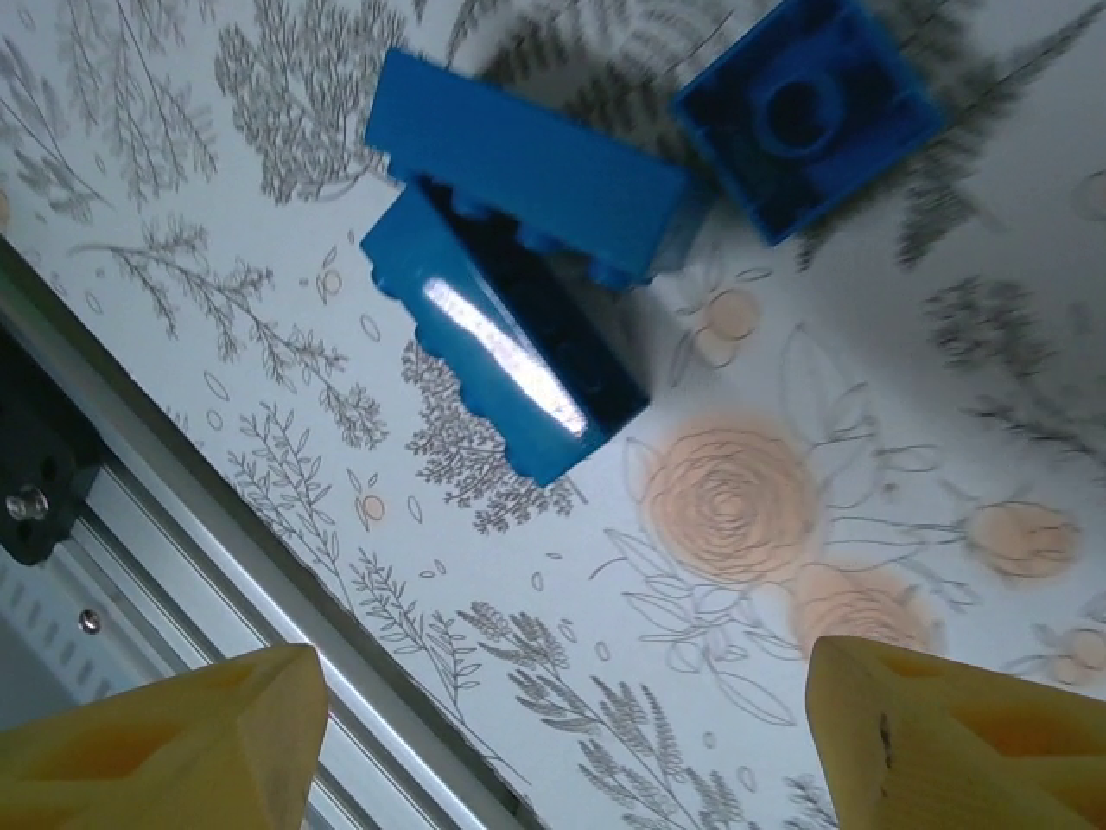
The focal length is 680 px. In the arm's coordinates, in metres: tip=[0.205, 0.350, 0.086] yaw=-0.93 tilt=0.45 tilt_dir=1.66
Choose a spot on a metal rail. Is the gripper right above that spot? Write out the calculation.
Metal rail: at (104, 571)
Where the gripper would land: (680, 504)
Gap right in the image ≈ -0.220 m
Gap up in the image ≈ -0.053 m
Image right, in the arm's axes = (cos(yaw), sin(yaw)) = (cos(-0.93), sin(-0.93)) = (0.598, -0.802)
Image up, in the arm's axes = (-sin(yaw), cos(yaw)) = (0.802, 0.598)
Move = gap right × image right + gap up × image up = -0.220 × (0.598, -0.802) + (-0.053) × (0.802, 0.598) = (-0.174, 0.145) m
New position = tip + move = (0.205, 0.350) + (-0.174, 0.145) = (0.031, 0.495) m
Length of the move = √((-0.174)² + 0.145²) = 0.226 m
Lined up (within 0.02 m)? 0.226 ≥ 0.02, so no
